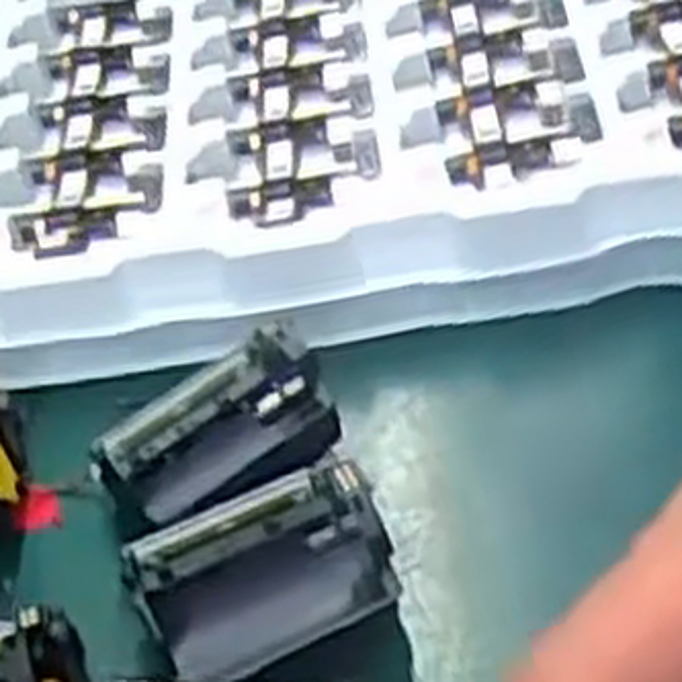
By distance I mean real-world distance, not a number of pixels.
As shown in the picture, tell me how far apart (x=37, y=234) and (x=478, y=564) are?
202 mm

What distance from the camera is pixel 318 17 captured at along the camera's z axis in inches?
25.68

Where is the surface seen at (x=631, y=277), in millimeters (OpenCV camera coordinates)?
(96, -21, 533)

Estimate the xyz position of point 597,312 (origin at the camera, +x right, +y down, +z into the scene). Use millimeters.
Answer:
(85, -10, 536)

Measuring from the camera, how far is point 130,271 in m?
0.53

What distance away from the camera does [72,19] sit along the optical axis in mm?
686

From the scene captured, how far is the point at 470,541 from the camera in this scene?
473 mm

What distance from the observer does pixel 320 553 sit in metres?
0.46

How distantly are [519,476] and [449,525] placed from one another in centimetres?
2.8

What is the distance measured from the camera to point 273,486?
0.46 m

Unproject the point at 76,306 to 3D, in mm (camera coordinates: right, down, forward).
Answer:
(-88, -12, 538)

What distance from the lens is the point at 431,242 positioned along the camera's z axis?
52.9 centimetres

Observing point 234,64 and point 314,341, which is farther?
point 234,64

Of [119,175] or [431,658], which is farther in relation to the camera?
[119,175]

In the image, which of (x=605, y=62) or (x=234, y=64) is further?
(x=234, y=64)

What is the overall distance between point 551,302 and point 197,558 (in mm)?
156

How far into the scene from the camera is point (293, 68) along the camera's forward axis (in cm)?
63.6

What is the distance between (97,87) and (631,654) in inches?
18.45

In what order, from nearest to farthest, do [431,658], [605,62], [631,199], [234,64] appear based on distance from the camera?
[431,658]
[631,199]
[605,62]
[234,64]

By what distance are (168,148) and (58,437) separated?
0.11 meters

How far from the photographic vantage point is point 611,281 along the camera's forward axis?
533 millimetres

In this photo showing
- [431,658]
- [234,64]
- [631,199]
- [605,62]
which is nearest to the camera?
[431,658]

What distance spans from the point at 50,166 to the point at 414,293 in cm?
15.9
